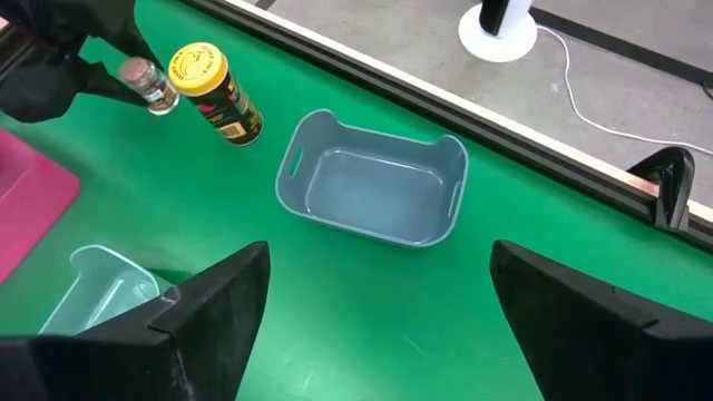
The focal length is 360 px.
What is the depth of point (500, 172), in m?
0.363
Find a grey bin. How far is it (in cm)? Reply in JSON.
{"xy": [372, 183], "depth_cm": 36.8}
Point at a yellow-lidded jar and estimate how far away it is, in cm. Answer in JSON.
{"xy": [198, 74], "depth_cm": 30.6}
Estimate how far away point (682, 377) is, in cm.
5.4
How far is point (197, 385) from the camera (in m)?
0.064
